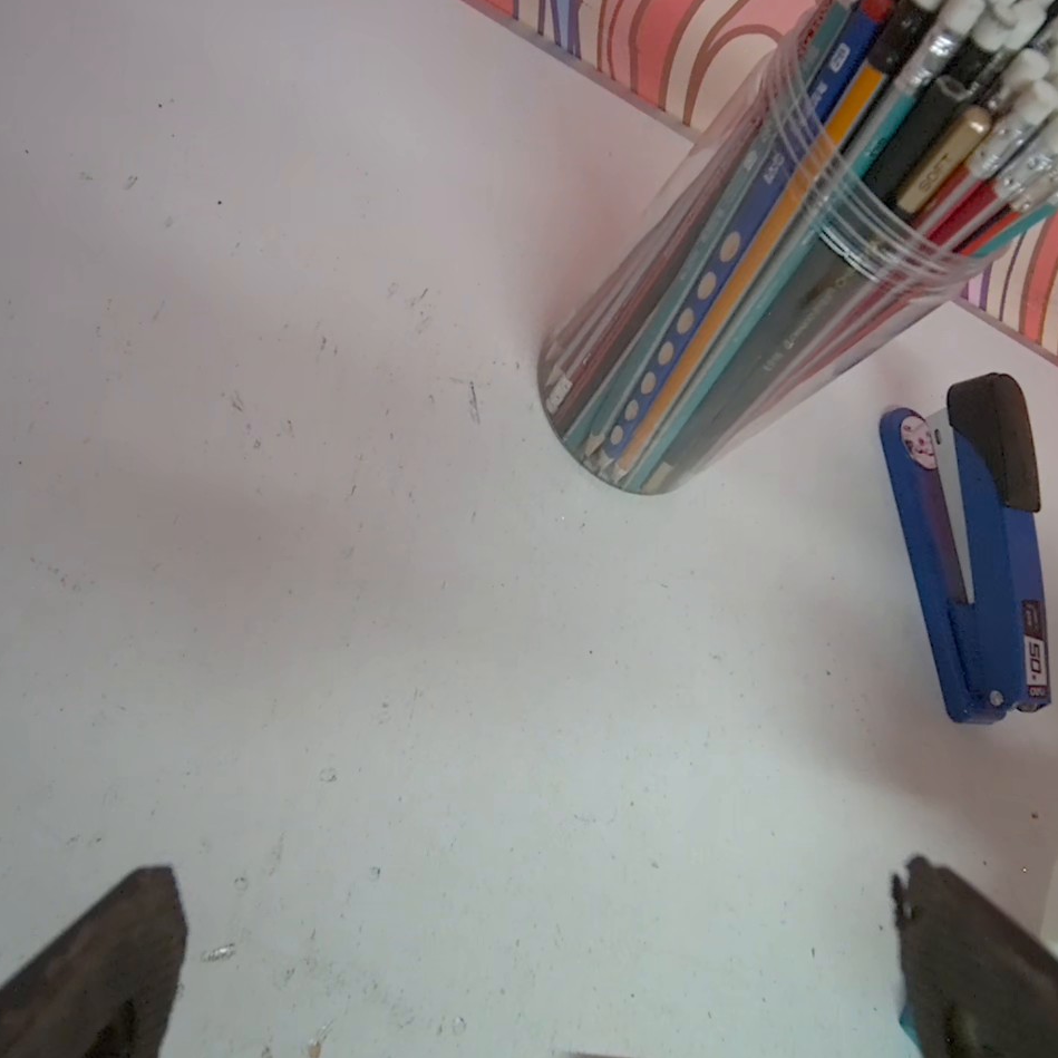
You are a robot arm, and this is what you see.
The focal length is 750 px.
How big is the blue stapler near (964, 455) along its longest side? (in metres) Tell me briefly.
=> close to 0.137 metres
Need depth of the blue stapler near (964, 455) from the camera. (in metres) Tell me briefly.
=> Roughly 0.354 metres.
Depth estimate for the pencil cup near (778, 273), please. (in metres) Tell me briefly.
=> I'd say 0.209 metres.
